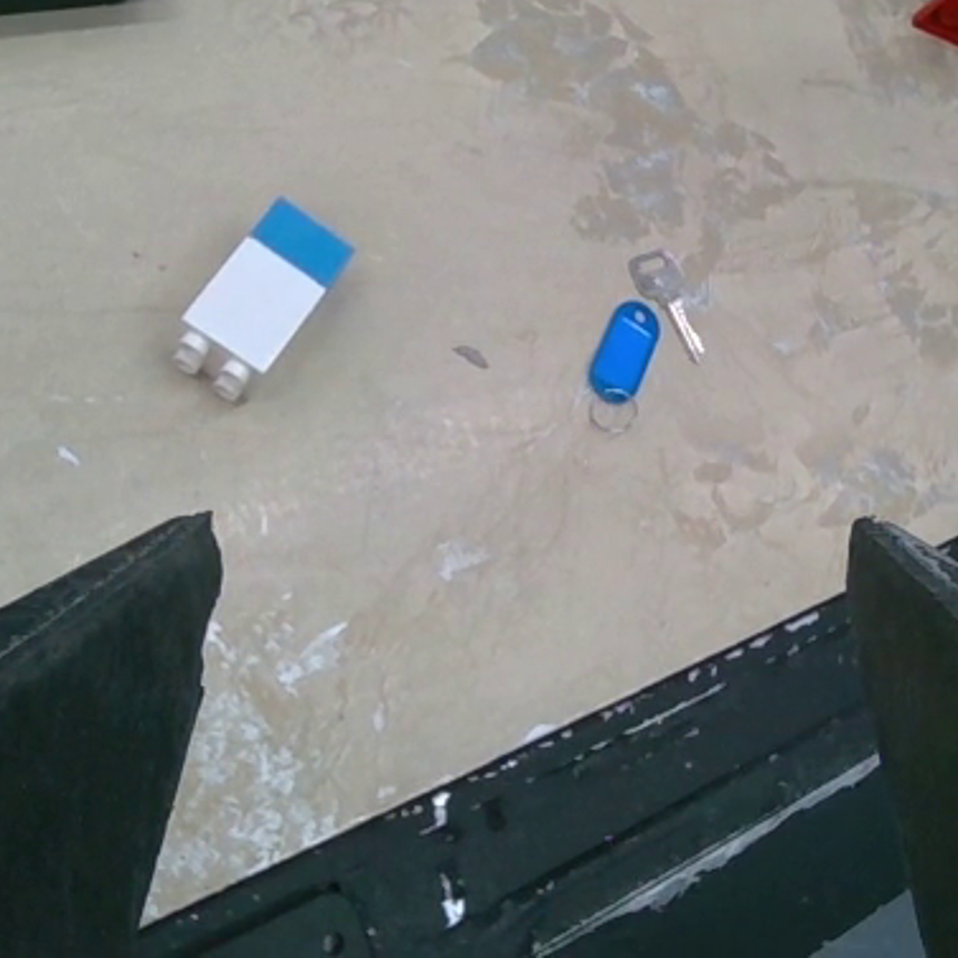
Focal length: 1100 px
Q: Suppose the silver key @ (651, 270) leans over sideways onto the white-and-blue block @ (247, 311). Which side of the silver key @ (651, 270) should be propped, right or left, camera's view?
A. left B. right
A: A.
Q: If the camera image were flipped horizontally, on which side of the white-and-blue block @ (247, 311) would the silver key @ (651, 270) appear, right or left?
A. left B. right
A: A.
